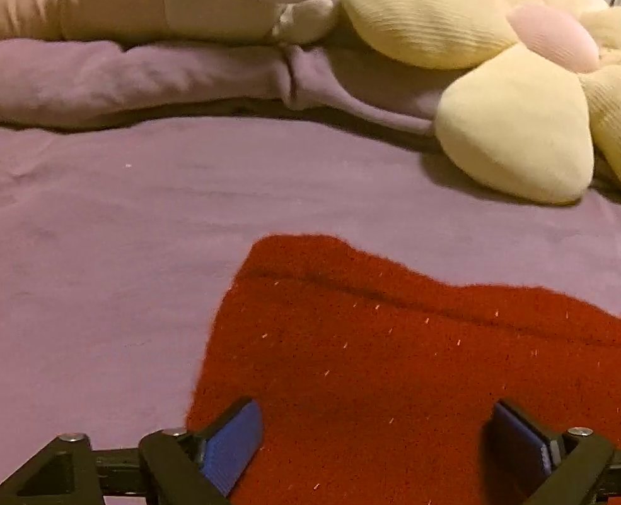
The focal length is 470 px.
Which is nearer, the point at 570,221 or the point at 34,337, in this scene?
the point at 34,337

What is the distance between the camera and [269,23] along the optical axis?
0.458 m

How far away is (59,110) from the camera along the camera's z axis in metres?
0.423

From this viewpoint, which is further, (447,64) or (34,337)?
(447,64)

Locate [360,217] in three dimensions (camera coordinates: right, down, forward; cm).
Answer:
(3.4, -2.5, 32.8)

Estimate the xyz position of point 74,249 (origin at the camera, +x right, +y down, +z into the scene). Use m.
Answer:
(-0.146, -0.005, 0.266)

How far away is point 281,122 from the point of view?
45.7cm

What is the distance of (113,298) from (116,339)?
3.1cm

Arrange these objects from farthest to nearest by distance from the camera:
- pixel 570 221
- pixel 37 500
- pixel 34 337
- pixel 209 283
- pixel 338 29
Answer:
pixel 338 29 > pixel 570 221 > pixel 209 283 > pixel 34 337 > pixel 37 500

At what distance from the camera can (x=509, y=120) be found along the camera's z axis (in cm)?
37.4

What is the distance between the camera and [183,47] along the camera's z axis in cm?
45.3

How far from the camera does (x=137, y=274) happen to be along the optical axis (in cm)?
25.2

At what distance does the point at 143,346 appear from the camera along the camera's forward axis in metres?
0.209

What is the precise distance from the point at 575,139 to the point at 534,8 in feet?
0.791

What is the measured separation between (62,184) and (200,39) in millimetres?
231

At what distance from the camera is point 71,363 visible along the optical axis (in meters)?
0.194

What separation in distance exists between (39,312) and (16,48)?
1.341ft
